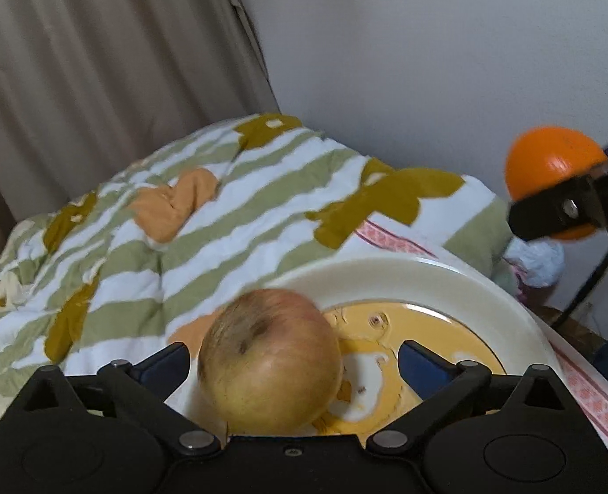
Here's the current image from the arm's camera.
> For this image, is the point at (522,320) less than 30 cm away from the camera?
Yes
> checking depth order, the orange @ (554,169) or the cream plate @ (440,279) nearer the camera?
The orange
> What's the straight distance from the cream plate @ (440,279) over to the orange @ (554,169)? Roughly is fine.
Approx. 10 cm
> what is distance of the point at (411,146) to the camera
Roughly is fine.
Approx. 76 cm
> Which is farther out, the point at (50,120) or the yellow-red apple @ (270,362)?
The point at (50,120)
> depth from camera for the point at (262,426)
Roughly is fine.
Approx. 12 cm
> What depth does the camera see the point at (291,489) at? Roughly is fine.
Approx. 5 cm
